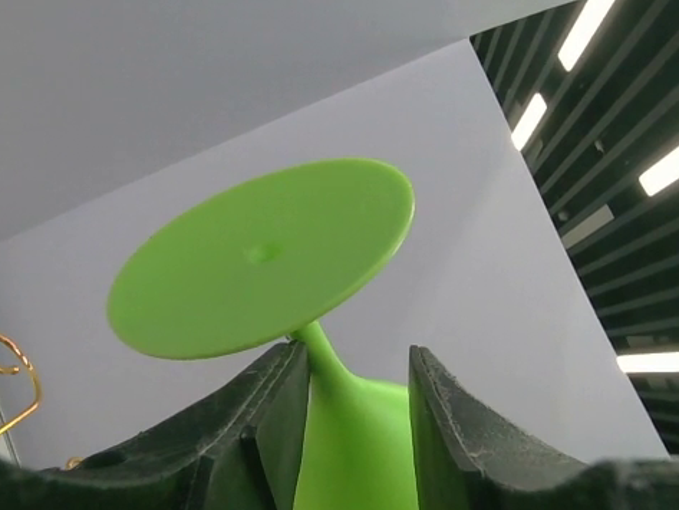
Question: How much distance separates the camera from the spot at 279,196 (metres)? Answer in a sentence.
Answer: The camera is separated from the spot at 279,196 by 0.153 meters.

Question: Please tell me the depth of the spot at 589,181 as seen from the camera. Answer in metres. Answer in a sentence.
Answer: In camera coordinates, the spot at 589,181 has a depth of 3.071 meters.

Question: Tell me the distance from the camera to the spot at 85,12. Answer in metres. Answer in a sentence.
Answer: The spot at 85,12 is at a depth of 0.628 meters.

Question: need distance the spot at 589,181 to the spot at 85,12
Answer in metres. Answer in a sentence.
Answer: distance from the spot at 589,181 to the spot at 85,12 is roughly 2.958 meters

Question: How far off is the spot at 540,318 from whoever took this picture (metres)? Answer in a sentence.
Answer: The camera is separated from the spot at 540,318 by 0.918 meters.

